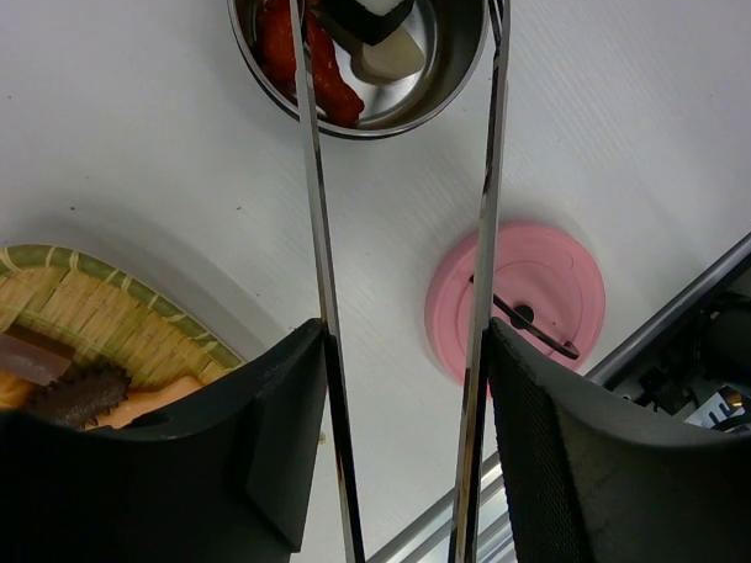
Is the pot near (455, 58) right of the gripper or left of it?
Right.
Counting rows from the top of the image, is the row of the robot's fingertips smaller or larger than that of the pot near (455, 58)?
Larger.
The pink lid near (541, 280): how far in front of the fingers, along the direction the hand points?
~0.118 m.
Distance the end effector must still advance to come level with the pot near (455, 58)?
~0.167 m.
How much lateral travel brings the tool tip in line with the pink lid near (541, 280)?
0.091 m to the right.
